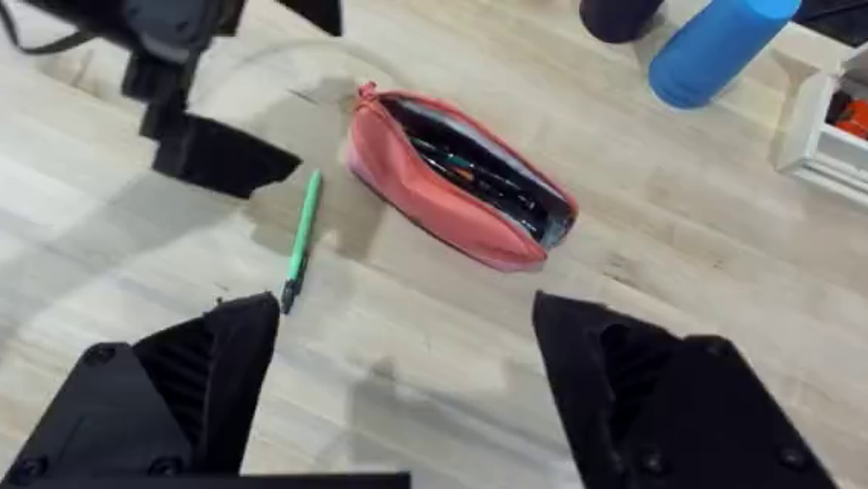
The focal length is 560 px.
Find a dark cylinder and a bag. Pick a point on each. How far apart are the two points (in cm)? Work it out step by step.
Dark cylinder: pixel (607, 25), depth ≈ 58.8 cm
Bag: pixel (428, 158), depth ≈ 50.0 cm
Offset in the image plane ≈ 24.8 cm
Depth offset = 58.8 − 50.0 = 8.8 cm
Distance = √(offset in the image plane² + depth offset²) = √(24.8² + 8.8²) = 26.3 cm
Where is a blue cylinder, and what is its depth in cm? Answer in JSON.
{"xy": [712, 46], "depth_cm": 51.3}
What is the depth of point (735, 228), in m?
0.577
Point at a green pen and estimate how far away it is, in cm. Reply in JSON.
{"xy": [298, 259], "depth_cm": 53.9}
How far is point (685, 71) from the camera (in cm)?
55.4
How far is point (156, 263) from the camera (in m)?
0.539
